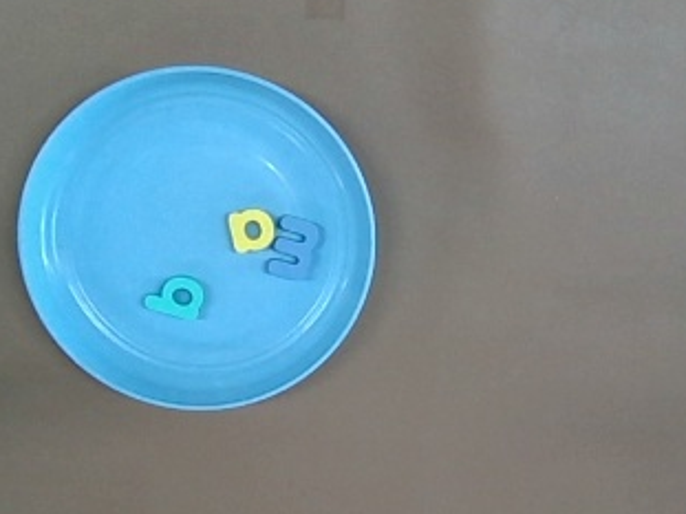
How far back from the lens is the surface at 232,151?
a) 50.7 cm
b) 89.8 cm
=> a) 50.7 cm
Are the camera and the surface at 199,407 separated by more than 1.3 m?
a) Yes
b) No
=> b) No
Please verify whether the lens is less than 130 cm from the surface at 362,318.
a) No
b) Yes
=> b) Yes
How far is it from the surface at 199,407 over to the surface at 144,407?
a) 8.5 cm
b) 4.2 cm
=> b) 4.2 cm
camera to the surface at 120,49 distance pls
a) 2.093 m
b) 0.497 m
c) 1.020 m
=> b) 0.497 m
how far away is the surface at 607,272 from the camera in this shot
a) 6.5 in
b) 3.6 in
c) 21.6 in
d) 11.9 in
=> c) 21.6 in
